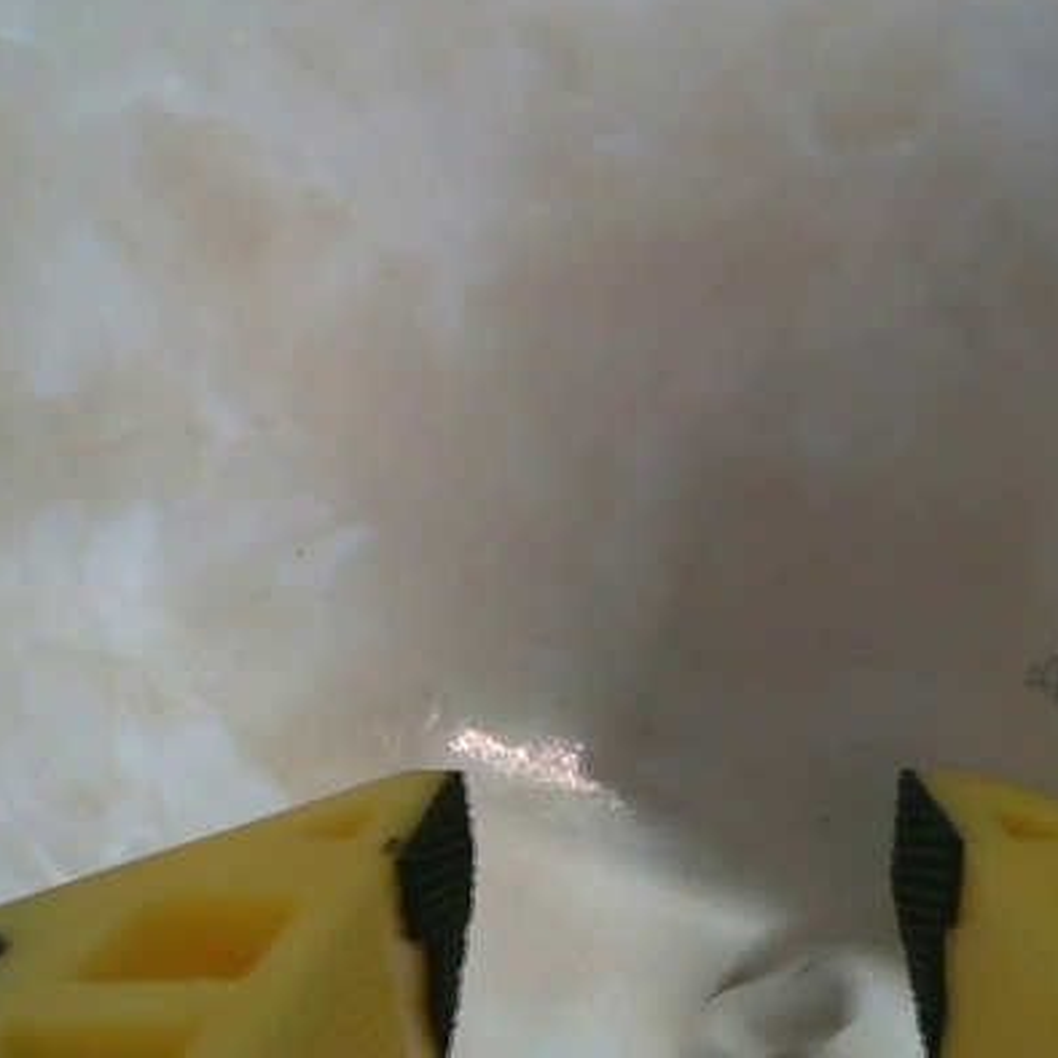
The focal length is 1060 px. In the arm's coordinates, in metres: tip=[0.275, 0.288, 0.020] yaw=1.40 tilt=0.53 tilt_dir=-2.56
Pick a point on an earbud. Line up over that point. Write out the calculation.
Earbud: at (774, 1011)
Spot straight below the gripper: (728, 775)
Error right in the image ≈ 0.004 m
Error up in the image ≈ -0.025 m
Image right, in the arm's axes = (cos(yaw), sin(yaw)) = (cos(1.40), sin(1.40)) = (0.170, 0.985)
Image up, in the arm's axes = (-sin(yaw), cos(yaw)) = (-0.985, 0.170)
Move = error right × image right + error up × image up = 0.004 × (0.170, 0.985) + (-0.025) × (-0.985, 0.170) = (0.025, 0.000) m
Goal = tip + move = (0.275, 0.288) + (0.025, 0.000) = (0.300, 0.288) m
Length of the move = √(0.025² + 0.000²) = 0.025 m
Lined up before moving (within 0.02 m)? 0.025 ≥ 0.02, so no
